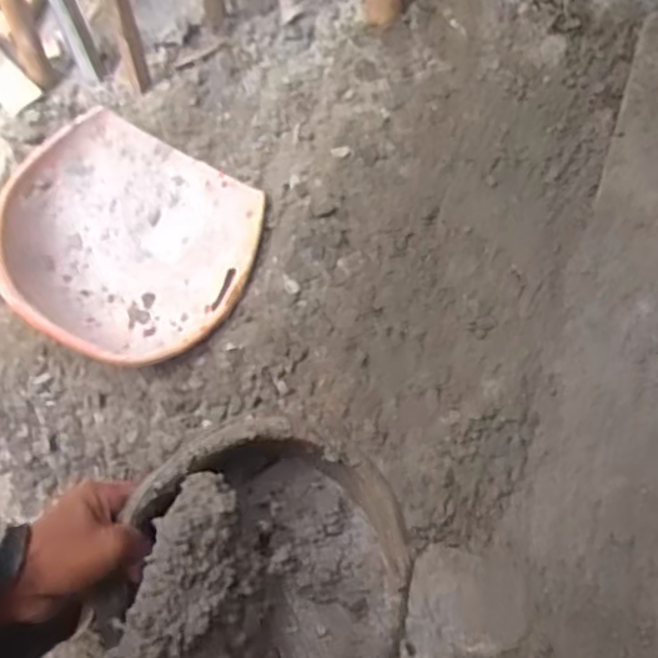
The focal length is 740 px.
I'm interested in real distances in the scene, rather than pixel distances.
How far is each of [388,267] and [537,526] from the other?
19.65 inches

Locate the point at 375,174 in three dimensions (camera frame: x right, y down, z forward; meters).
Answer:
(0.081, -0.262, 1.257)

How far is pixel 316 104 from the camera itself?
1.344 meters

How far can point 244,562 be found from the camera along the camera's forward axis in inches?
17.82

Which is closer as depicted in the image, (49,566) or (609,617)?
(49,566)

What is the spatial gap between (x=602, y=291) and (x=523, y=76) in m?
0.418

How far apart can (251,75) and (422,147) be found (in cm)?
37.4

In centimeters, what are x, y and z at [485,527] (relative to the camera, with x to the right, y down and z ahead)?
(25.8, 32.7, 118.9)

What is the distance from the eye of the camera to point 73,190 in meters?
1.374

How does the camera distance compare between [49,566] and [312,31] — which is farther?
[312,31]

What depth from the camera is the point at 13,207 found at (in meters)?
1.373

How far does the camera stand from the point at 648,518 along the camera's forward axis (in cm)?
116.6

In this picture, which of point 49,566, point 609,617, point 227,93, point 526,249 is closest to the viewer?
point 49,566

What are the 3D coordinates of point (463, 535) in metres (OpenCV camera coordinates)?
(0.223, 0.339, 1.191)

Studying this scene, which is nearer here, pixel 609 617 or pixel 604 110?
pixel 609 617

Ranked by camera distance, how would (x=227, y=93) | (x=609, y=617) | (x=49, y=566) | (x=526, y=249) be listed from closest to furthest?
1. (x=49, y=566)
2. (x=609, y=617)
3. (x=526, y=249)
4. (x=227, y=93)

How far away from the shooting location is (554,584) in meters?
1.163

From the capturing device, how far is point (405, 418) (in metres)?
1.206

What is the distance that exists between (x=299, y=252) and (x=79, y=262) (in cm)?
40.3

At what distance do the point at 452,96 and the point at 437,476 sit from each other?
66.0 centimetres

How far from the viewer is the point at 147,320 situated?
1.373 metres

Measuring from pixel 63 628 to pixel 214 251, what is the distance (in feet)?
2.100

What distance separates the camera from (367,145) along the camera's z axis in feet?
4.126
